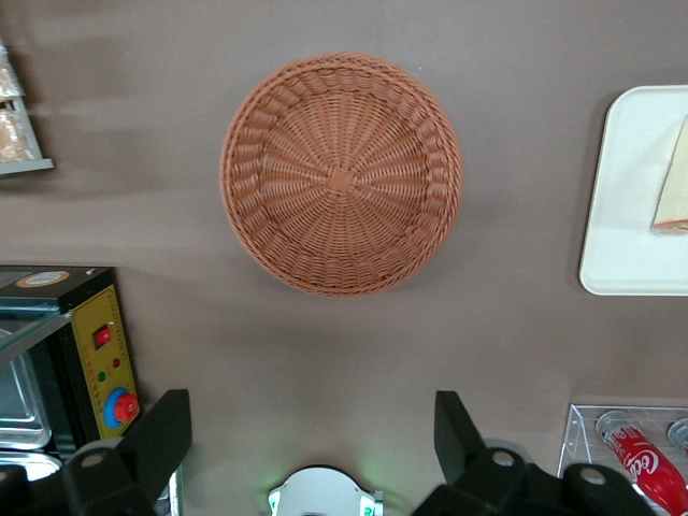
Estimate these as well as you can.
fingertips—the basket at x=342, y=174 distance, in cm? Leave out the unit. 41.1
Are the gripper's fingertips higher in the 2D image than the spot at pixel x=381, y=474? yes
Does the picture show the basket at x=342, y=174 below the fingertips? no
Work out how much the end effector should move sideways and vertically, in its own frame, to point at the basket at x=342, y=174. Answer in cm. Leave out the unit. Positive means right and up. (0.9, 10.3)
